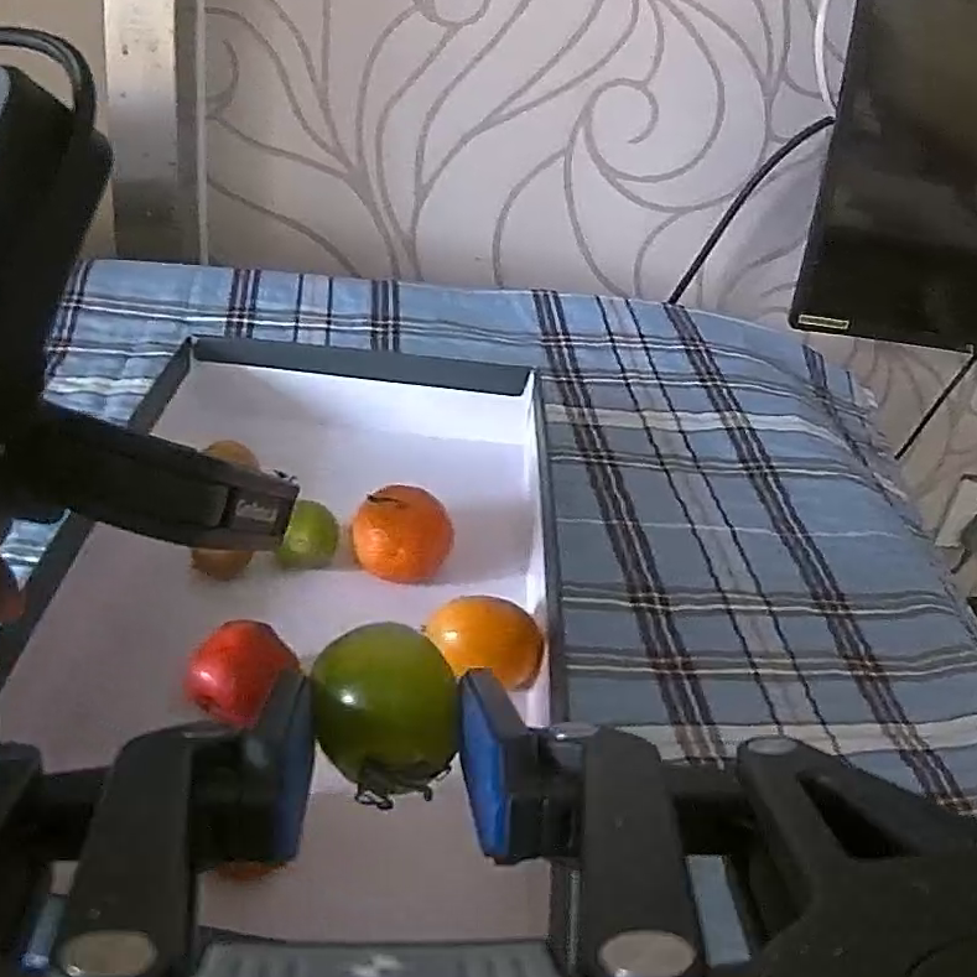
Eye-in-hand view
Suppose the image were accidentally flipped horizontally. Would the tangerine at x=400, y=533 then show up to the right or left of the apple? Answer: Left
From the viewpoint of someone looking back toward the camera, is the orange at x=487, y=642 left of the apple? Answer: Yes
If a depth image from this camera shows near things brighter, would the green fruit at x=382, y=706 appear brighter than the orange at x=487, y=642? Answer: Yes
